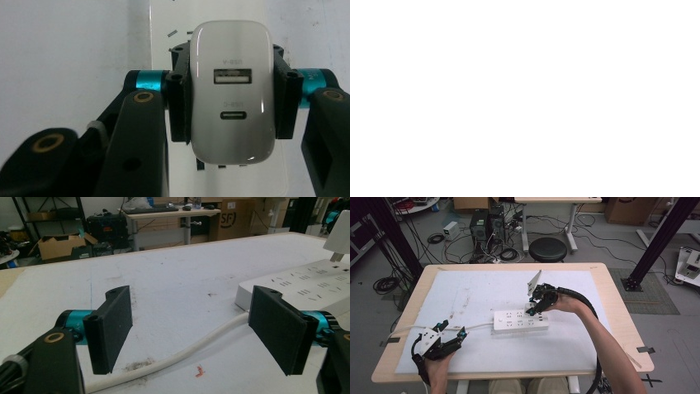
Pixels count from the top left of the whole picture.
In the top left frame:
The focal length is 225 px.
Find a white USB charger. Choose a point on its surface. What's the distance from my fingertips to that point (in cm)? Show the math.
Where the fingertips would meet: at (225, 85), depth ~ 11.2 cm
White USB charger: at (231, 97), depth ~ 9.4 cm
Ahead = object depth - fingertip depth = 9.4 - 11.2 = -1.8 cm
Right of the fingertips ~ 0.1 cm
Down from the fingertips ~ 0.4 cm
Distance = sqrt(ahead**2 + right**2 + down**2) = sqrt((-1.8)**2 + 0.1**2 + 0.4**2) = 1.8 cm
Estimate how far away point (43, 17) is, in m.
0.192
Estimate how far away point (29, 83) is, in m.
0.181
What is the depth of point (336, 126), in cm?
6.2
